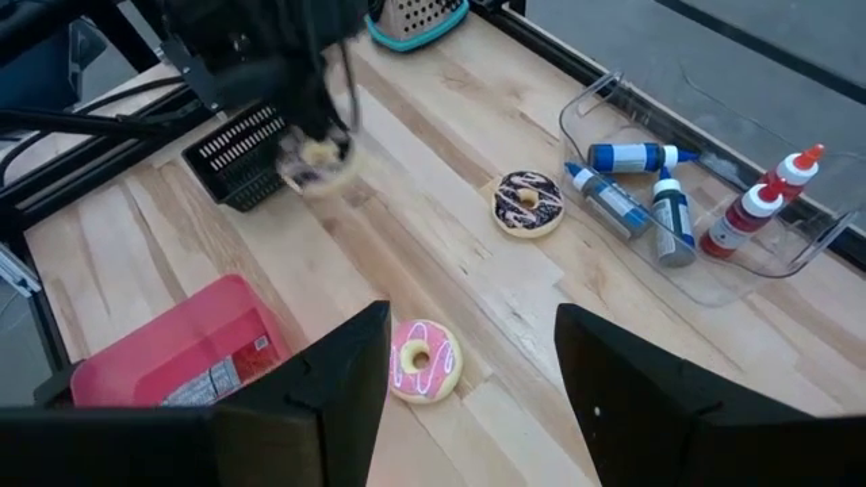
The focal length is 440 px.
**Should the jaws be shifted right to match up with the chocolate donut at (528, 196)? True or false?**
true

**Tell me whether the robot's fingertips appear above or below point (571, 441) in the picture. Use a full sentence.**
In the picture, the robot's fingertips are above point (571, 441).

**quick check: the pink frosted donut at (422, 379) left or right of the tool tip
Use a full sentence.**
Relative to the end effector, the pink frosted donut at (422, 379) falls on the left.

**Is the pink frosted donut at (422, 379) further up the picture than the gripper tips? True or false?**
False.

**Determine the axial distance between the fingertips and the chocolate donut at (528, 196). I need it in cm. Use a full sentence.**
Moving straight along its axis, the tool tip reaches the level of the chocolate donut at (528, 196) after 40.9 centimeters.

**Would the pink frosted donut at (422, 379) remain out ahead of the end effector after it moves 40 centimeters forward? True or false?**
false

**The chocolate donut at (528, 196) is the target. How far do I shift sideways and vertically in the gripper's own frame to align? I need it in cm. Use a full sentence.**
Move the gripper 10.0 centimeters to the right and 7.2 centimeters down.

